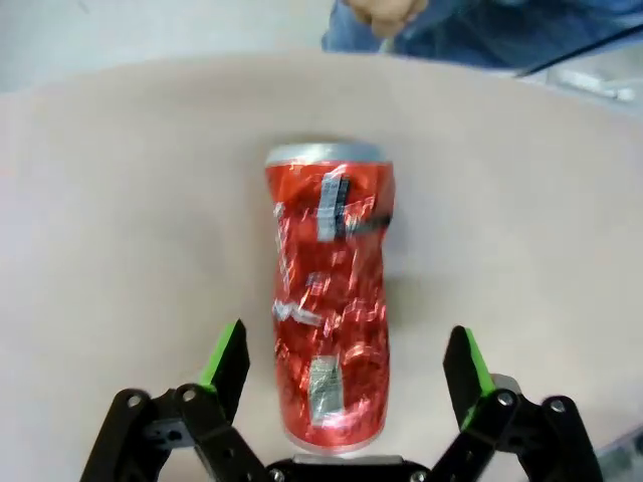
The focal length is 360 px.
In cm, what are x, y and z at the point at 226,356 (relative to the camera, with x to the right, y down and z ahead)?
(-3.0, 3.8, 12.2)

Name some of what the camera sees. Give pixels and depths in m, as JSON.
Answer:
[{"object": "red can", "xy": [330, 291], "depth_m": 0.126}]

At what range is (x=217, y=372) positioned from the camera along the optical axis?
0.366ft

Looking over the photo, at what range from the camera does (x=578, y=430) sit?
0.239 ft

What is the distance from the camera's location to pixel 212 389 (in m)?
0.102

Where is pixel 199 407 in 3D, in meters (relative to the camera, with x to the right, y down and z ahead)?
(-0.032, 0.044, 0.091)

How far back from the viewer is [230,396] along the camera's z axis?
0.384ft

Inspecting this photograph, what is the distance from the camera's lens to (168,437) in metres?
0.092

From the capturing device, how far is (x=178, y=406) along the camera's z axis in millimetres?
92

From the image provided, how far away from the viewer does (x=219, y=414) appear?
8.9 cm

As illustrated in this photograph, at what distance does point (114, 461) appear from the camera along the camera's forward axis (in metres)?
0.068
